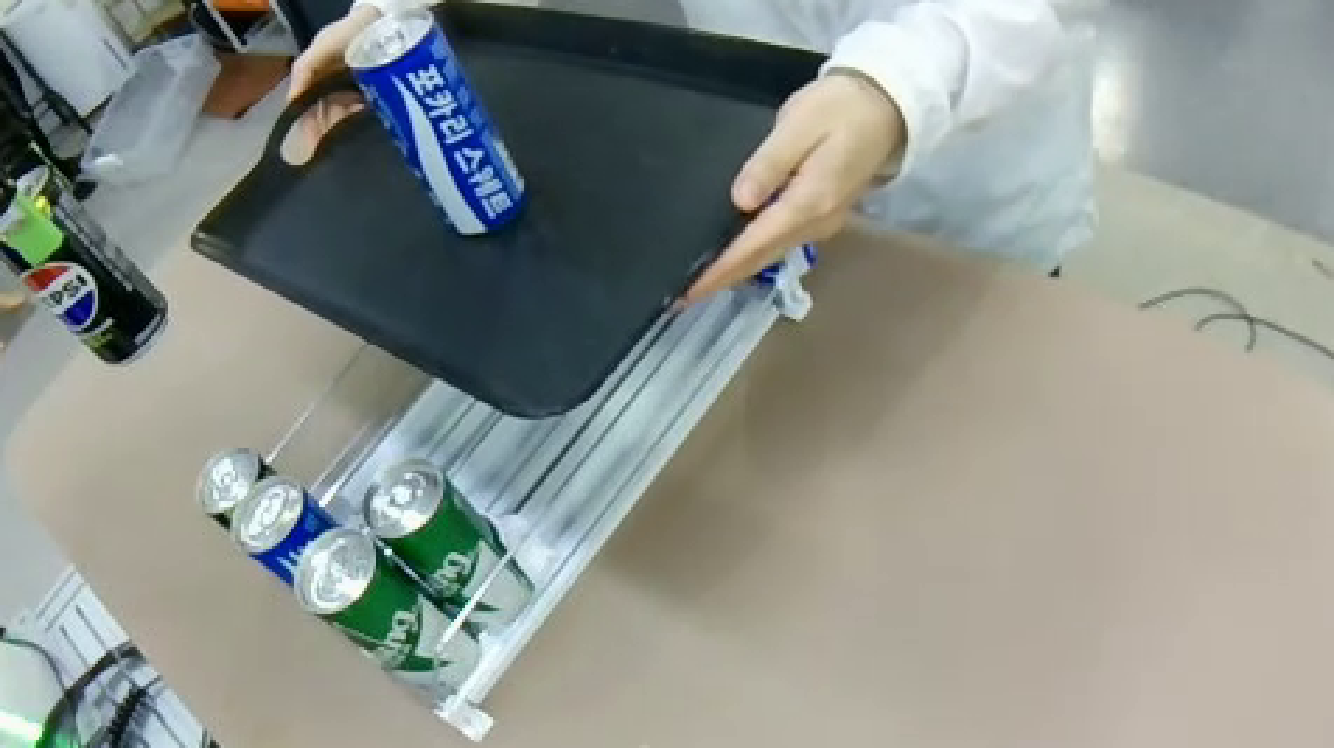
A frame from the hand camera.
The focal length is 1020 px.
Tell me if the can seen at (416, 85) would slide into a 3 cm opening without touching the sides. Answer yes or no.
=> no
What is the depth value of the tray seen at (634, 124)? A rough figure will do.
=> roughly 62 cm
dist the can seen at (416, 85) to the tray seen at (634, 124)? A rough figure will do.
=> roughly 16 cm
